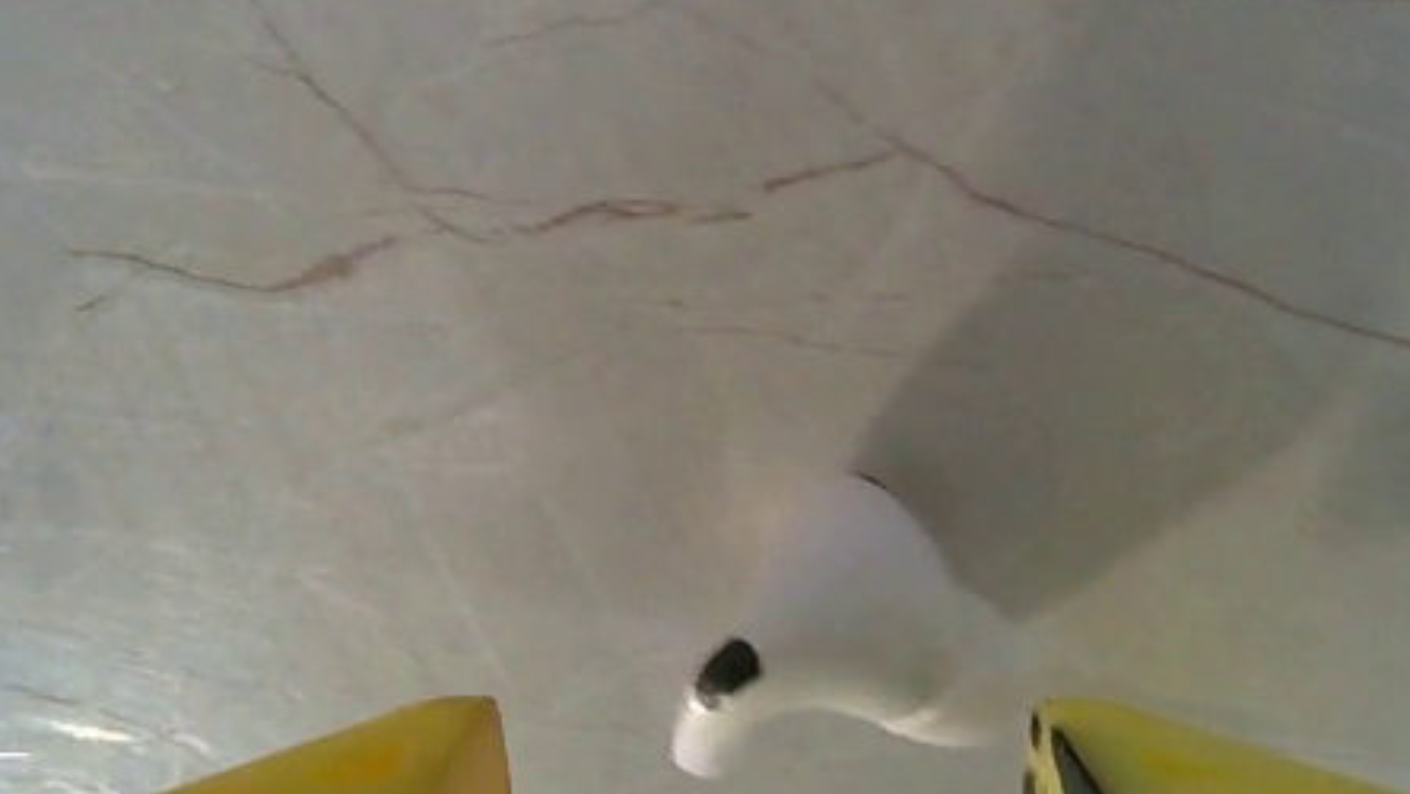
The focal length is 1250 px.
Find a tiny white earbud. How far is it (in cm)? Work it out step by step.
Location: (839, 639)
Opposite edges: (750, 609), (970, 748)
Apparent size = sqrt((970 - 750)^2 + (748 - 609)^2) = 260 px
True size: about 2.2 cm
Depth = focal length * true size / apparent size = 1250 * 2.2 / 260 = 10.6 cm
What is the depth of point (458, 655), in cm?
11.1
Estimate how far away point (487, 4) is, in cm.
8.8
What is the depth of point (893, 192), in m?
0.087
